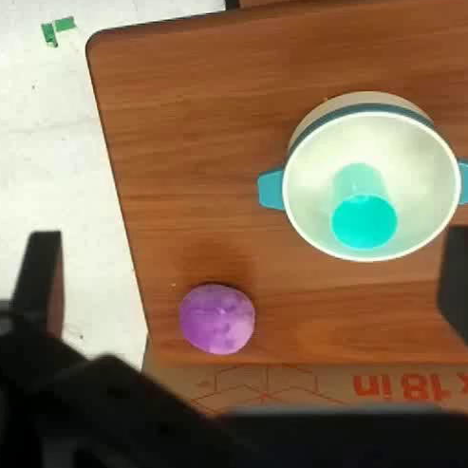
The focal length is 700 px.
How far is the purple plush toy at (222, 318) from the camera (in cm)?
62.3
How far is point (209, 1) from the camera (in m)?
1.288
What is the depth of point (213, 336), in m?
0.622
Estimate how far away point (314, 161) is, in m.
0.552
